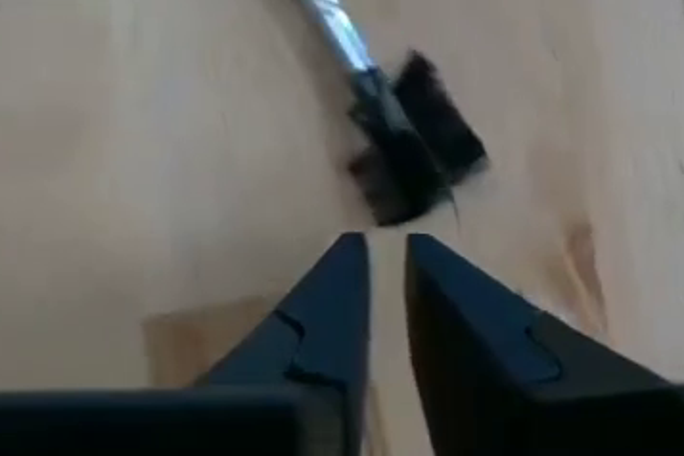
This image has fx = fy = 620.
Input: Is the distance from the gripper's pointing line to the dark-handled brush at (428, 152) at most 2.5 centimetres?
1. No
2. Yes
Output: 2
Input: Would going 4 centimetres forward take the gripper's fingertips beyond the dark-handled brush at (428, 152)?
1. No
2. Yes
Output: 2
